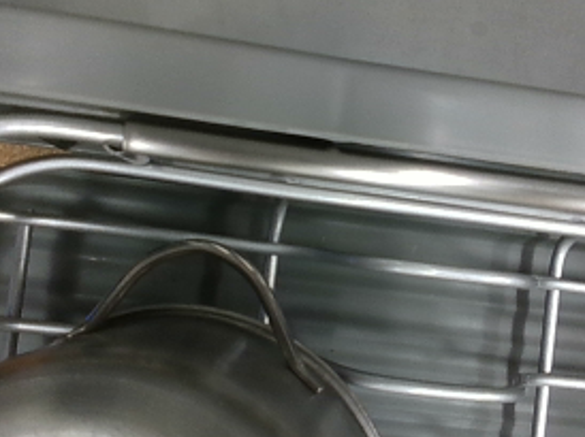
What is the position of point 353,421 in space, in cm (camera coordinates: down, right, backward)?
(5.0, 1.5, -16.1)

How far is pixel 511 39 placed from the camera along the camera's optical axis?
9.59 inches

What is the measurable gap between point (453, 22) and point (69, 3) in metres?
0.14

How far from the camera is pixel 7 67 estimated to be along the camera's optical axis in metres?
0.12

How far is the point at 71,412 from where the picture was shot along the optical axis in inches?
5.09

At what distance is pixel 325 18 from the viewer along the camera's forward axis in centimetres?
23.8

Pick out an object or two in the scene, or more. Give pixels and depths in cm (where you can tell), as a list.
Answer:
- bowl (150, 412): 12.9 cm
- rack (385, 192)

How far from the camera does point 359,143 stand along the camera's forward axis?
0.13 meters

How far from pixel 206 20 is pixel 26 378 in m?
0.14

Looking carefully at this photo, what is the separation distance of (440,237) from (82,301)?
0.12m

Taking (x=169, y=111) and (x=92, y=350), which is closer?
(x=169, y=111)

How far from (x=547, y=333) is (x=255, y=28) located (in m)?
0.14

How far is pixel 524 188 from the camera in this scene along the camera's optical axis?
0.13 metres

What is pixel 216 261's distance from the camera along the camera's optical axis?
0.22 m

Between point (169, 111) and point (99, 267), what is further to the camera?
point (99, 267)

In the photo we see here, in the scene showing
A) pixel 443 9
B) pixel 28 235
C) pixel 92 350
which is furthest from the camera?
pixel 443 9

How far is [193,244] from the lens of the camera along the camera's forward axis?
16.1 centimetres

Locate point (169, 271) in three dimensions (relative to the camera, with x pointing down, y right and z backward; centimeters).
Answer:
(1.8, -4.0, -21.5)
